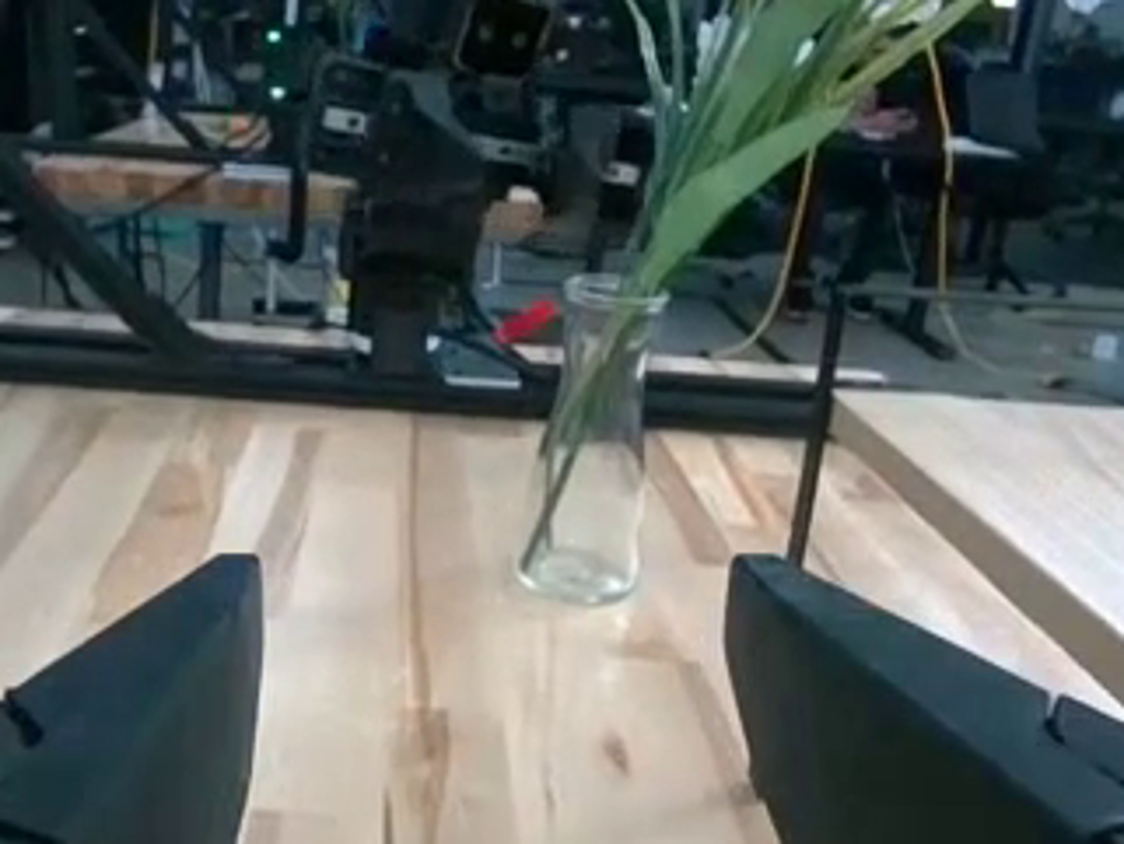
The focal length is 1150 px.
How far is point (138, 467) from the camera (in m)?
0.629
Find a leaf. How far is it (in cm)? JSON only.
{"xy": [695, 211], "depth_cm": 45.7}
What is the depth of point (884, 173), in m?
4.402
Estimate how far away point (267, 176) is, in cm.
173.8
